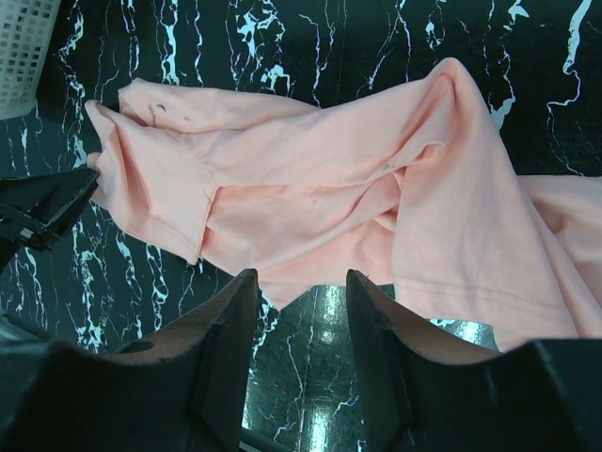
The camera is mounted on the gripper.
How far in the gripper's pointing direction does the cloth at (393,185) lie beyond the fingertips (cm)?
12.0 centimeters
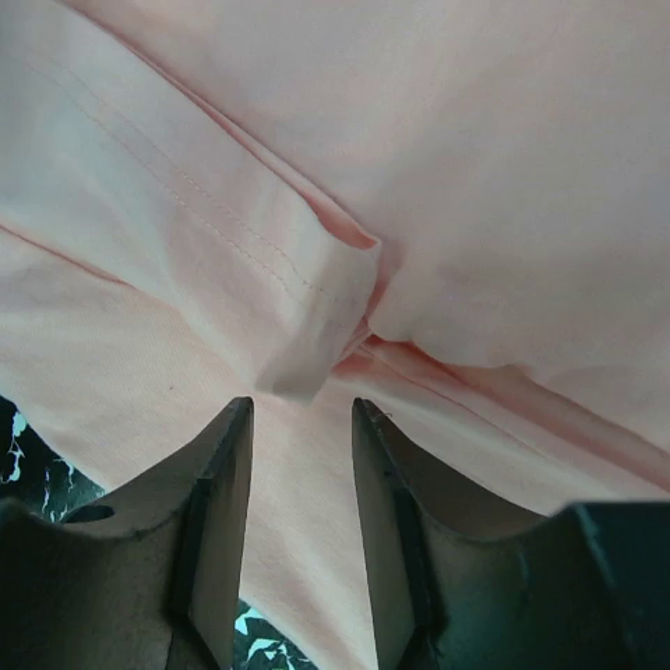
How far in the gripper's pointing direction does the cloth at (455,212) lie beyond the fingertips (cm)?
4.0 centimeters
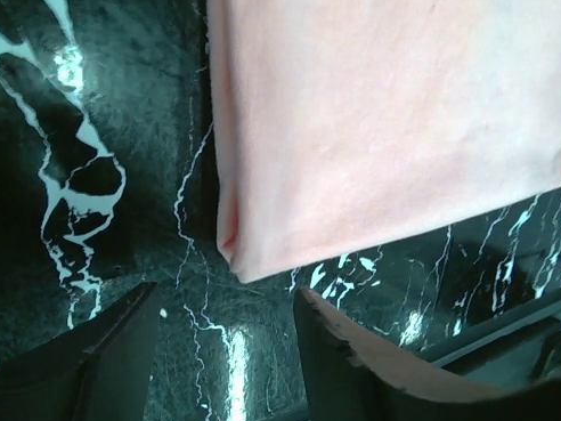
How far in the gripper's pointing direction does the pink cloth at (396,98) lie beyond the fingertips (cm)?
7.1 centimeters
